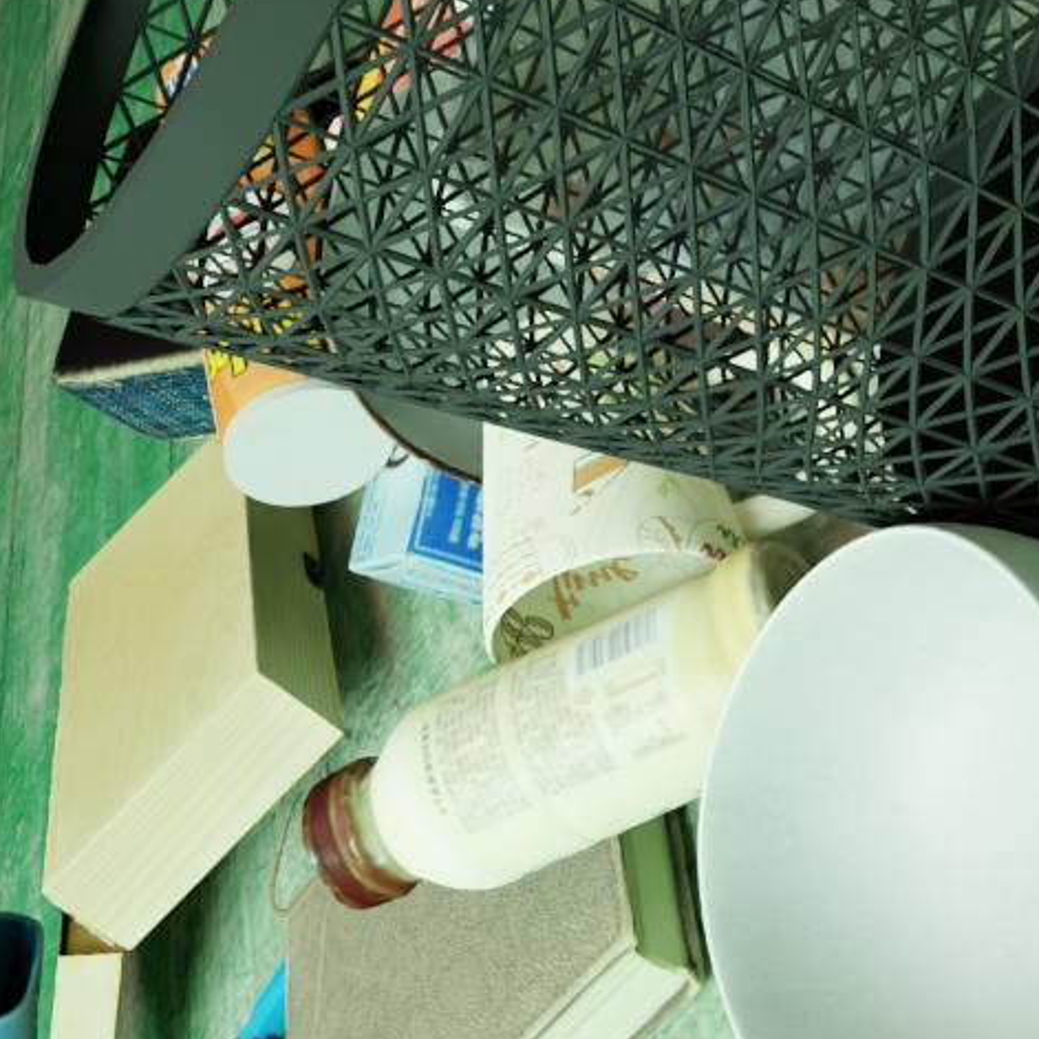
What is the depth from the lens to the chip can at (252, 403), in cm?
79.4
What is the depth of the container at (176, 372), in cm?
91.8
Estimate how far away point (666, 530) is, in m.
0.56
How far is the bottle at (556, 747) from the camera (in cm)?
56.0
